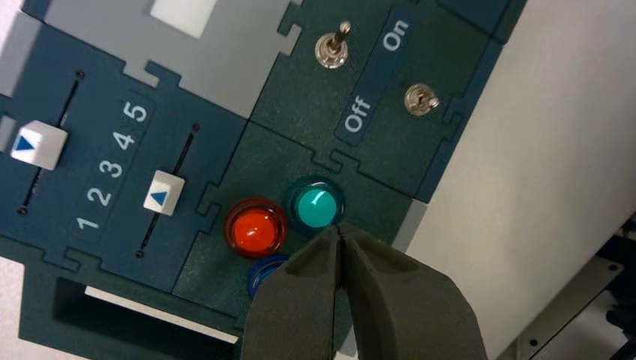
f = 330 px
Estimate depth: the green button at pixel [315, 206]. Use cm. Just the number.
16.8
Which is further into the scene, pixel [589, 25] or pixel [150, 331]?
pixel [589, 25]
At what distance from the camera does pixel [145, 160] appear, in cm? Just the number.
16.0
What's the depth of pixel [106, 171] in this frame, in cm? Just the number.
15.8
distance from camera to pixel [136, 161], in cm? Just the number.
16.0
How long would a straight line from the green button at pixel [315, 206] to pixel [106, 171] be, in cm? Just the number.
10.4
